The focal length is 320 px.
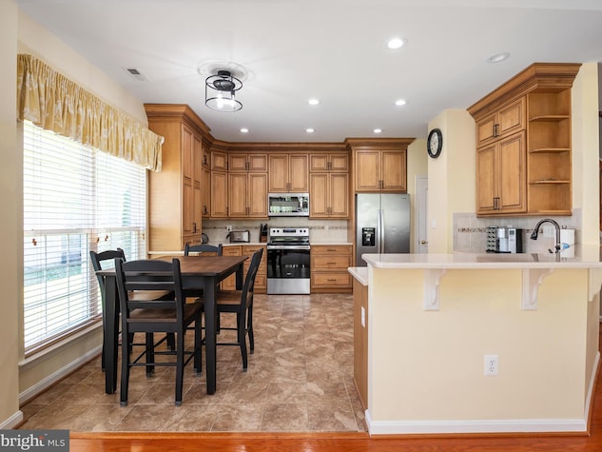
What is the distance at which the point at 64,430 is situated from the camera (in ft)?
5.90

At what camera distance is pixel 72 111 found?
96.9 inches

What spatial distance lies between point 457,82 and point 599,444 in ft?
9.70

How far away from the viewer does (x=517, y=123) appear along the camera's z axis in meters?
3.14

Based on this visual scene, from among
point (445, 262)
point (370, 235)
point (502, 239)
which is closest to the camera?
point (445, 262)

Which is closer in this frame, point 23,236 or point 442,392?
point 442,392

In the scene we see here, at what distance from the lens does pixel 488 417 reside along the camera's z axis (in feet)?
5.91

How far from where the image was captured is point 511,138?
323cm

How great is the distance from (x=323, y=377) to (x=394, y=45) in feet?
8.62

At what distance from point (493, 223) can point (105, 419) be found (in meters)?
4.25

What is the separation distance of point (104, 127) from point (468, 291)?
318cm

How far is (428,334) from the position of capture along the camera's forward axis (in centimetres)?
179

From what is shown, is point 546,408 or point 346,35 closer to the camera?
point 546,408

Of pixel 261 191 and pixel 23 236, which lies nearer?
pixel 23 236

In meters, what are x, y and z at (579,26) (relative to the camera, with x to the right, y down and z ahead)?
(1.96, -1.40, 2.24)

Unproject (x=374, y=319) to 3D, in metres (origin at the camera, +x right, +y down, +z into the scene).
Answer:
(0.41, 0.52, 1.77)

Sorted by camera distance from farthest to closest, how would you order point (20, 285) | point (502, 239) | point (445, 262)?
1. point (502, 239)
2. point (20, 285)
3. point (445, 262)

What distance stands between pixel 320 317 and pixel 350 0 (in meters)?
3.35

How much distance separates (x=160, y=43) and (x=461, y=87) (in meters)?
2.85

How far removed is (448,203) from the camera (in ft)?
12.8

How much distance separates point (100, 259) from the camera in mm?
2492

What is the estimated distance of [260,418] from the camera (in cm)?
194

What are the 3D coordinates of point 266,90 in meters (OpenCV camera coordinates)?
(-0.36, -1.42, 3.34)
